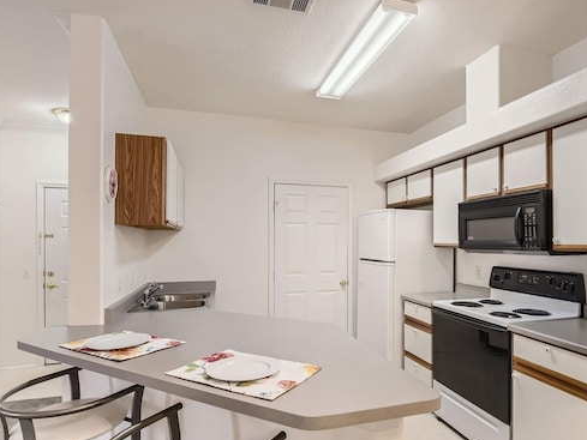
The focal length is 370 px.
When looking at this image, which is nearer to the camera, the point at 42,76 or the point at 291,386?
the point at 291,386

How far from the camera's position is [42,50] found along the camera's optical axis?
105 inches

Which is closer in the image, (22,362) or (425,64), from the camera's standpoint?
(425,64)

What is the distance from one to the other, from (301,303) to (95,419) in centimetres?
262

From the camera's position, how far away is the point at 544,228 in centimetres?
209

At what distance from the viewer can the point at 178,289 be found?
359 centimetres

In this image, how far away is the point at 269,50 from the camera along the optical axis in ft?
8.39

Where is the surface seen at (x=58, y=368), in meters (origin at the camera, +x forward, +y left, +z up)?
(4.09, 2.50, -1.60)

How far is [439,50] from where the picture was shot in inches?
96.9

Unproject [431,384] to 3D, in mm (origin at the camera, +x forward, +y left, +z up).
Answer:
(2835, -1107, -1316)

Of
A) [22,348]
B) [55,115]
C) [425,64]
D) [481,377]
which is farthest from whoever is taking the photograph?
[55,115]

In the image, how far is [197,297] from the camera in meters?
3.31

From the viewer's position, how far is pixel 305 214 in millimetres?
4103

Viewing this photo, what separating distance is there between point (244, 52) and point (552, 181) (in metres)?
2.14

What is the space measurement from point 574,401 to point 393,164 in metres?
2.66

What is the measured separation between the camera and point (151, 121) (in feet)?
12.5

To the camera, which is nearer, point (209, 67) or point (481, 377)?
point (481, 377)

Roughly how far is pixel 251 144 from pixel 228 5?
77.3 inches

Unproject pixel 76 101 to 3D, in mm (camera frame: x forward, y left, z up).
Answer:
(2152, 1186, 650)

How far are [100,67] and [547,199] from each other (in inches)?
106

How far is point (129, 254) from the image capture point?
2899 millimetres

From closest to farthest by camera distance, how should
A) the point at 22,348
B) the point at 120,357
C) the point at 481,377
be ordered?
the point at 120,357
the point at 22,348
the point at 481,377

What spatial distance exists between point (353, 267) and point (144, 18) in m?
3.01
